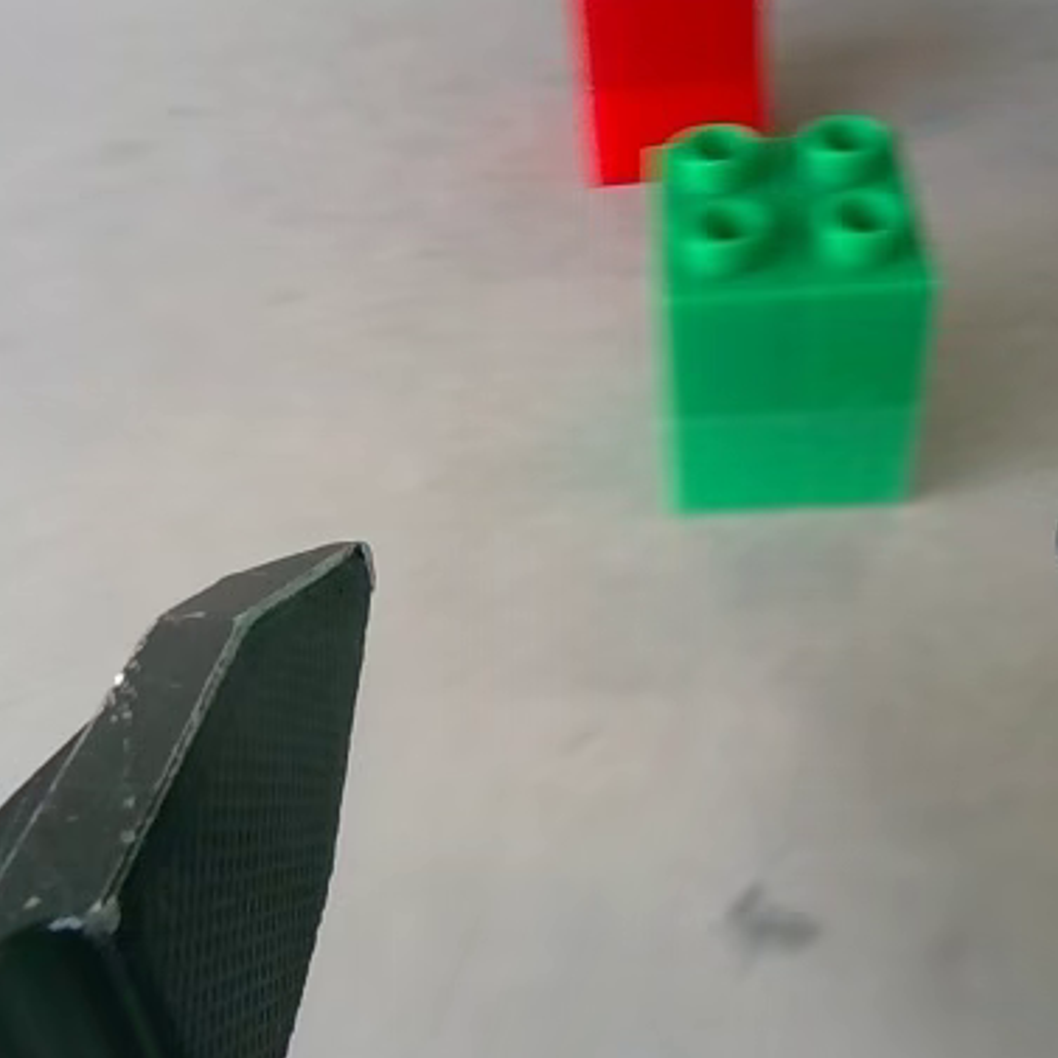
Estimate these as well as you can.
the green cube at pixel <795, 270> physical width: 3.0 centimetres
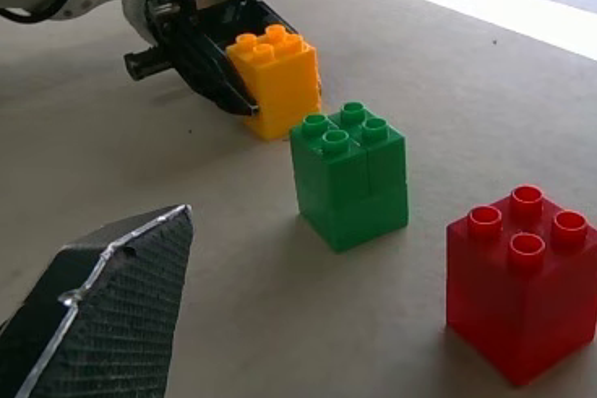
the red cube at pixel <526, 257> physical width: 4.9 centimetres
